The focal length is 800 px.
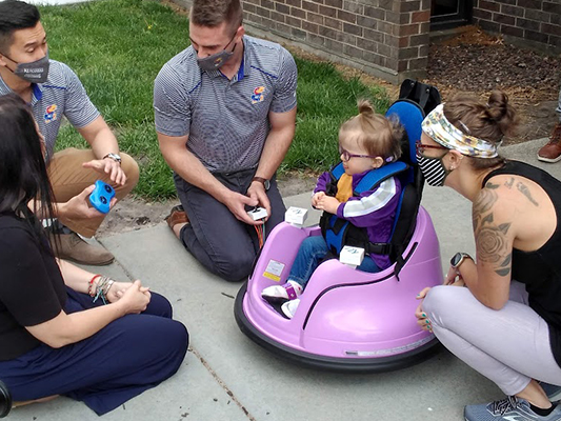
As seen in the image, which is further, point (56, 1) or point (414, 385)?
point (56, 1)

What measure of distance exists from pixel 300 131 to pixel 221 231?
1.78m

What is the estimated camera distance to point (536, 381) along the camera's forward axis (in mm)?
2858

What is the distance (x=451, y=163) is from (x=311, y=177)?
242 centimetres

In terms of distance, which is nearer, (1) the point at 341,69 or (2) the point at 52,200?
(2) the point at 52,200

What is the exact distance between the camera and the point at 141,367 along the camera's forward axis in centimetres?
307

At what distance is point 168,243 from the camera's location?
430 centimetres

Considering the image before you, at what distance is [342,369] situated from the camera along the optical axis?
3061 millimetres

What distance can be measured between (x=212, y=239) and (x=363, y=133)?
1.06 m

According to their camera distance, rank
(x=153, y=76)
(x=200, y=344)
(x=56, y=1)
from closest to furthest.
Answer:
1. (x=200, y=344)
2. (x=153, y=76)
3. (x=56, y=1)

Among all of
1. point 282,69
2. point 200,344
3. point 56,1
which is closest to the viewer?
point 200,344

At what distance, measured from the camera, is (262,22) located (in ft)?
28.1

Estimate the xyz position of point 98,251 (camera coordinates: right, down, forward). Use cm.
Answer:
(-93, 21, 410)

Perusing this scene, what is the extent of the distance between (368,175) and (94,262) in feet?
5.07

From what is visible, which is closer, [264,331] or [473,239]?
[264,331]

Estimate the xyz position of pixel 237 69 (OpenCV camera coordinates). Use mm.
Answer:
(-214, -697, 3978)

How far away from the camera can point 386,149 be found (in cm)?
330

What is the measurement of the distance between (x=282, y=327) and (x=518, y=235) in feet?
3.41

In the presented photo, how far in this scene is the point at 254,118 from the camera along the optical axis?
161 inches

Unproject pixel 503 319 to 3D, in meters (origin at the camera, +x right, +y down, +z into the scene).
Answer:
(0.76, 0.37, 2.76)

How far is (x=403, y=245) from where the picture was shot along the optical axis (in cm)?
331

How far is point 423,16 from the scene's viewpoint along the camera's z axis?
6.74 m

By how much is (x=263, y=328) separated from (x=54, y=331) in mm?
861
